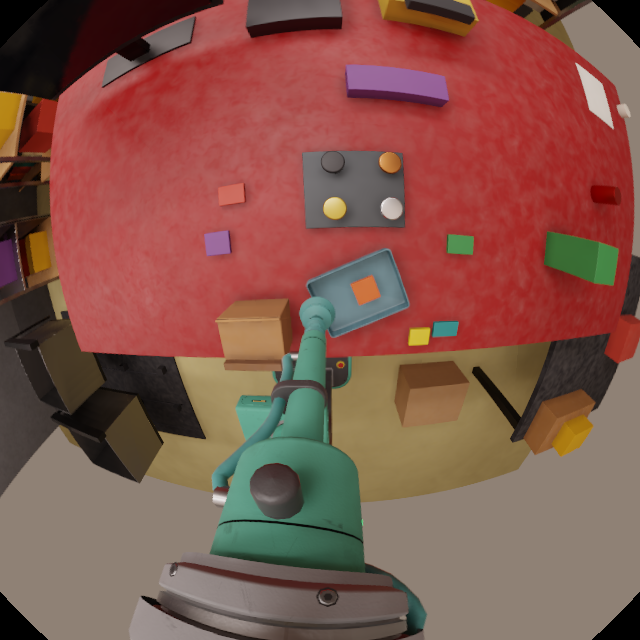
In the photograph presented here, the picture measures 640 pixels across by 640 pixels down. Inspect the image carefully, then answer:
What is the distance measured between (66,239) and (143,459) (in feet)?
5.13

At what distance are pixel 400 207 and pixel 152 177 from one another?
67.1 centimetres

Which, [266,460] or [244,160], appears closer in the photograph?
[266,460]

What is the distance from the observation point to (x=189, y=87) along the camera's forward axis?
421 millimetres

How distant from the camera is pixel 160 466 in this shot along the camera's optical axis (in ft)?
8.37

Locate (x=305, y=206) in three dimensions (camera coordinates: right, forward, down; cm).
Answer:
(-3.4, 55.0, -26.5)

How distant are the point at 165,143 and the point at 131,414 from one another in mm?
1666

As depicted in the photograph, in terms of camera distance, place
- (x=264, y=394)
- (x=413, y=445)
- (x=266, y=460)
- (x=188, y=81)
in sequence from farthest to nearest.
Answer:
(x=413, y=445), (x=264, y=394), (x=188, y=81), (x=266, y=460)

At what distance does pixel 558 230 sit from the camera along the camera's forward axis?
1.727ft

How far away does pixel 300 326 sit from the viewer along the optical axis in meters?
0.68

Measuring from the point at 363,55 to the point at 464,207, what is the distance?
1.627ft

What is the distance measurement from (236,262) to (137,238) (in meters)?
0.34

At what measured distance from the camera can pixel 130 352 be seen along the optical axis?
0.74m

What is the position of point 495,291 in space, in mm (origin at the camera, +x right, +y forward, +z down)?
(519, 620, -84)

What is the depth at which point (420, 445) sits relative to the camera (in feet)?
7.00

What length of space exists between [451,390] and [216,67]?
1990 millimetres

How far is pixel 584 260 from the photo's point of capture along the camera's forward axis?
397mm

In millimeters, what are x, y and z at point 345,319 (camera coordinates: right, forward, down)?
(67, 666, -1)

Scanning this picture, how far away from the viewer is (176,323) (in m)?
0.69

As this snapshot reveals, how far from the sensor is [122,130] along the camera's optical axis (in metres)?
0.45

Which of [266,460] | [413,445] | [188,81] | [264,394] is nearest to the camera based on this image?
[266,460]

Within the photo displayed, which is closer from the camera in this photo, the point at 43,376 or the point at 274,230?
the point at 274,230

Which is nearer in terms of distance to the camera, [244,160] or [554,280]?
[244,160]
